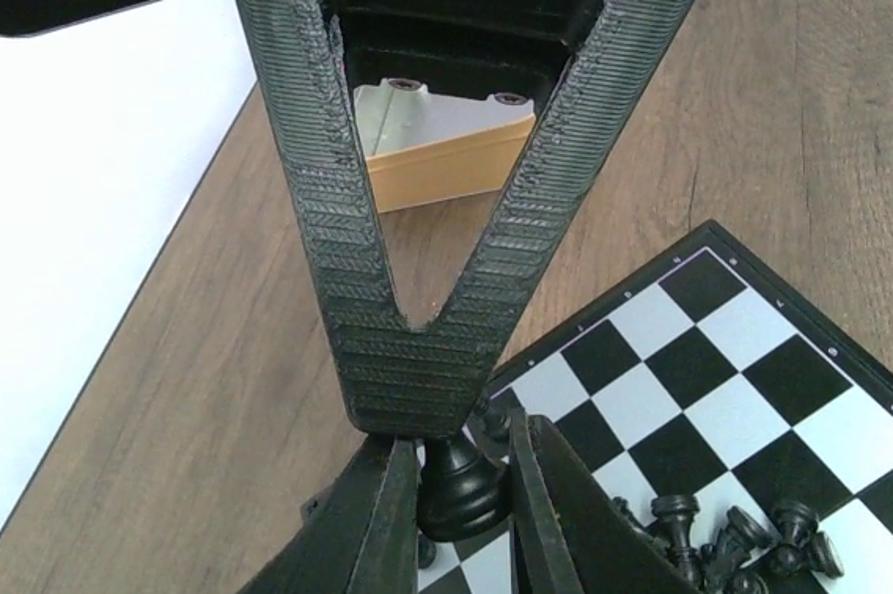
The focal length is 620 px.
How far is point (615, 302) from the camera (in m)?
0.330
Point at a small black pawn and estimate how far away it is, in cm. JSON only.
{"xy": [491, 414], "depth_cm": 31.8}
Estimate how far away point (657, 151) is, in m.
0.398
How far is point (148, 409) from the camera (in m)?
0.486
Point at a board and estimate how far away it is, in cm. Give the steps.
Pixel: (703, 382)
Endpoints: (692, 528), (849, 338)
Size in the image = sqrt((849 - 692)^2 + (528 - 338)^2) = 246 px
Real size: about 10.9 cm
Depth = focal length * real size / size in the image = 620 * 10.9 / 246 = 27.5 cm
